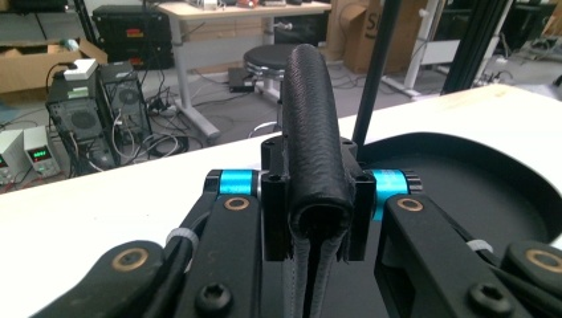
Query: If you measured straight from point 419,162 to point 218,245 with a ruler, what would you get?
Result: approx 308 millimeters
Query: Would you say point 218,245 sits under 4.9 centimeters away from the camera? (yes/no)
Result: No
